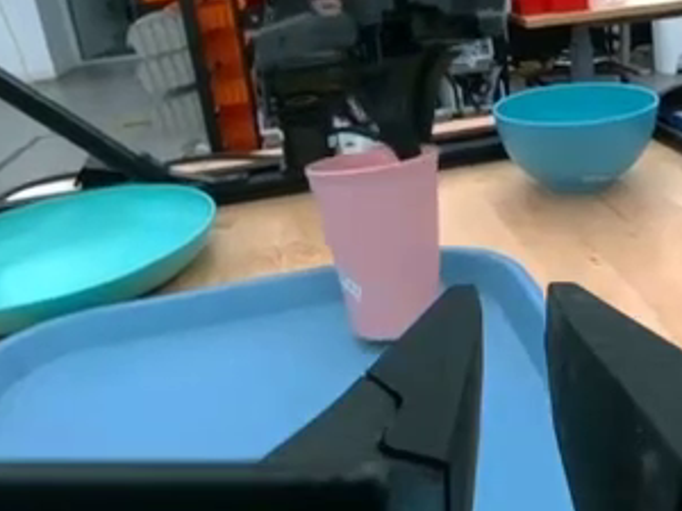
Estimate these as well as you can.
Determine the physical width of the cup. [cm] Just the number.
6.8

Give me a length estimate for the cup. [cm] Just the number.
13.1

